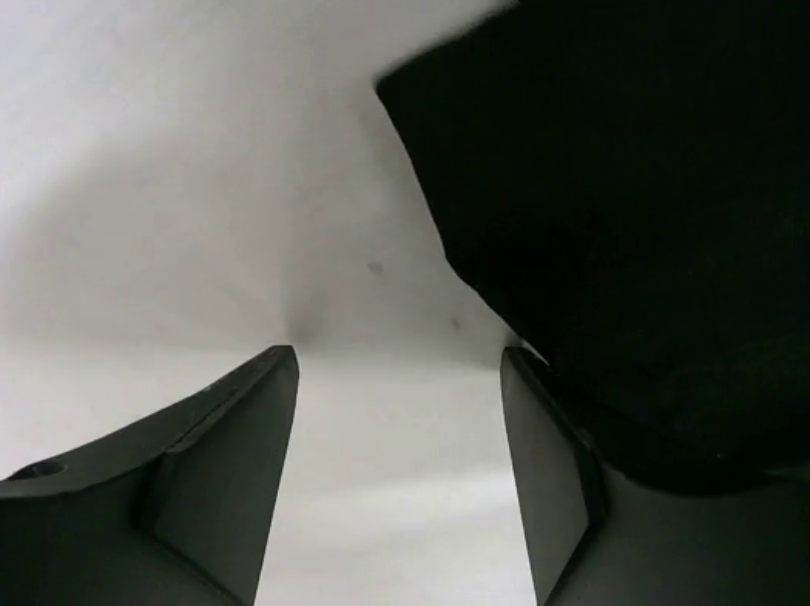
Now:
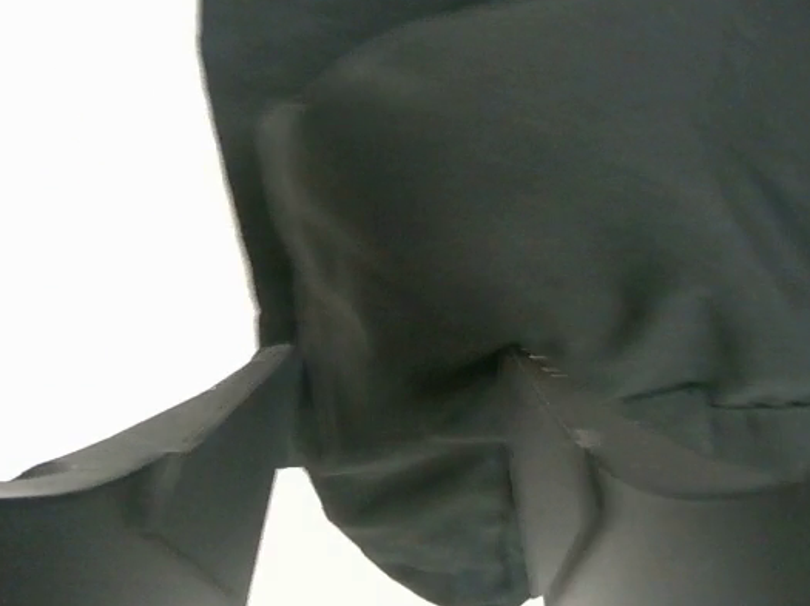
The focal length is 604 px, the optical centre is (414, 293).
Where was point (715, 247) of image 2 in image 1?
out of view
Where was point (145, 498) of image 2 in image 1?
on the gripper
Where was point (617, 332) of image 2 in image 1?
moved
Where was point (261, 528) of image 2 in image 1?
on the gripper
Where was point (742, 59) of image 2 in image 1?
out of view
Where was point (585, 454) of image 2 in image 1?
on the gripper
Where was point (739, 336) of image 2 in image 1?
out of view
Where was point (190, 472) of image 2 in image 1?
on the gripper
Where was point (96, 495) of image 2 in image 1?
on the gripper
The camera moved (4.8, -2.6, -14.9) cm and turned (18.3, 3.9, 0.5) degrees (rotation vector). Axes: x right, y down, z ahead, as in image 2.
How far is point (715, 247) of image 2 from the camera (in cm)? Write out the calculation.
Same point in image 1: out of view, so can't triangulate
Depth ≈ 18.1 cm
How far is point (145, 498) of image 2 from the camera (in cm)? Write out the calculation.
Same point in image 1: it moves with the camera, so can't triangulate
Depth ≈ 7.0 cm
